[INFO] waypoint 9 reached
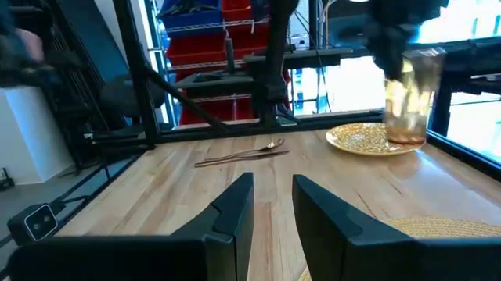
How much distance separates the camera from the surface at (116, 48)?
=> 263.6 centimetres.
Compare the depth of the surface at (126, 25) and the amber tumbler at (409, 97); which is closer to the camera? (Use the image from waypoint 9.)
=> The amber tumbler at (409, 97).
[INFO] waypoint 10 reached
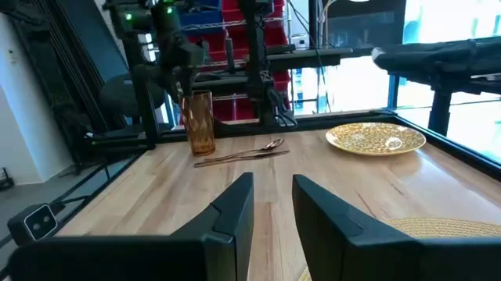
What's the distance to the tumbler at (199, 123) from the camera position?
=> 63.3 centimetres.
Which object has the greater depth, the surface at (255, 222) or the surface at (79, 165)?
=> The surface at (79, 165).
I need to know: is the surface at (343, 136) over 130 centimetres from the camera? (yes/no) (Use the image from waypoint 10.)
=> No.
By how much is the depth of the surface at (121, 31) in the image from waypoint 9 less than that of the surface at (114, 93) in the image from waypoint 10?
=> 126.8 centimetres.
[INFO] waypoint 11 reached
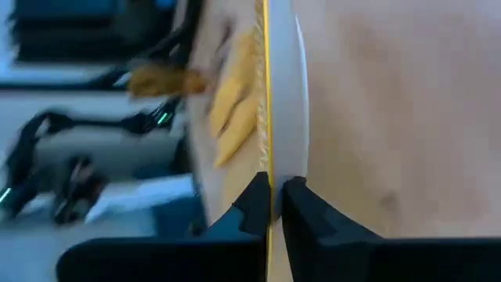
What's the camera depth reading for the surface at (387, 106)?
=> 19.6 centimetres.
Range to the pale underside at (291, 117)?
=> 9.6 centimetres.
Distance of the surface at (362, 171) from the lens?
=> 22.2 centimetres.
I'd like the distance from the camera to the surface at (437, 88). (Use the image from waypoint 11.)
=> 16.4 centimetres.
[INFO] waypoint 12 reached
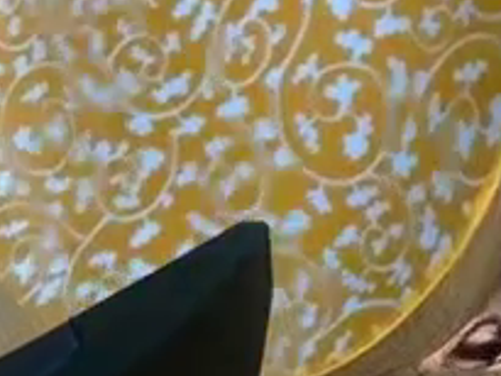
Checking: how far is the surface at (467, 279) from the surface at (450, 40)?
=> 5.5 centimetres.
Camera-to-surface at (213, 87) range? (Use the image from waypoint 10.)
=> 110.2 centimetres.
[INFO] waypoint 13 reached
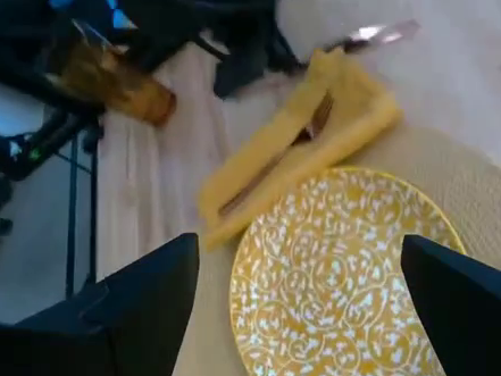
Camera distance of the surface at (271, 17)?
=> 38.6 centimetres.
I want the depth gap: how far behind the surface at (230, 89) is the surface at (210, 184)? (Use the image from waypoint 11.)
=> 18.0 centimetres.
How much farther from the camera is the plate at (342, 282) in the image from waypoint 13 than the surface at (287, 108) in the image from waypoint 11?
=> 22.3 centimetres.
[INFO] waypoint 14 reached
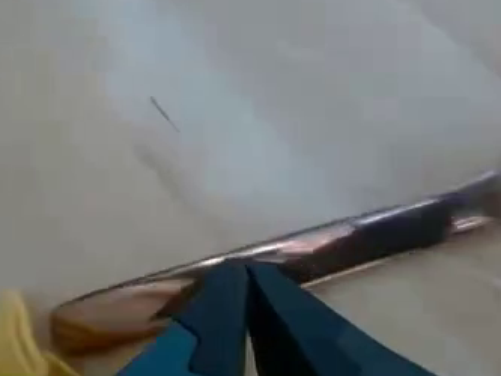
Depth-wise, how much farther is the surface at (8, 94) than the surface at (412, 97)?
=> 3.7 centimetres.
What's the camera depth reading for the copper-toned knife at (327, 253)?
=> 11.4 centimetres.
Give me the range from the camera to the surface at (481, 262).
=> 10.5 centimetres.
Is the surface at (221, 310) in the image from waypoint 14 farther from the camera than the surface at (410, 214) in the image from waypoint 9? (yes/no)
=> No.
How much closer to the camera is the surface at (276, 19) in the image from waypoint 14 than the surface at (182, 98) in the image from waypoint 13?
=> 42.7 centimetres.
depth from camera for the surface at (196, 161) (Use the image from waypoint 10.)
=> 62.9 centimetres.
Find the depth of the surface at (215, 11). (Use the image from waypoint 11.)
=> 52.2 centimetres.
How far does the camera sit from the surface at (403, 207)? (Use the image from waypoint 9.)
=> 37.7 centimetres.
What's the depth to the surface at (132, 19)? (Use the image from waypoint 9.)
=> 65.6 centimetres.
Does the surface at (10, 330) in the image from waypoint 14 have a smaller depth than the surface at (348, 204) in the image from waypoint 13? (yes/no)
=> Yes.
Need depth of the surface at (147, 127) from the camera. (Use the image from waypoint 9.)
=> 77.6 centimetres.
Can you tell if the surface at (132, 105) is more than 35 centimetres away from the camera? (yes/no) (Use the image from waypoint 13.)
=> Yes.
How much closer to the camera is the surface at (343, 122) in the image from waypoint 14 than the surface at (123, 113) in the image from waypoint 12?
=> 13.1 centimetres.
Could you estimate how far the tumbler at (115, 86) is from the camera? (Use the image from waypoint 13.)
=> 50.0 centimetres.
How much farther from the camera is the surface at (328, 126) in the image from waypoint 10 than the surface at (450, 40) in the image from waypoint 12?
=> 59.0 centimetres.
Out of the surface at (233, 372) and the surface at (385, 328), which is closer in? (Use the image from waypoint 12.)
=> The surface at (233, 372).
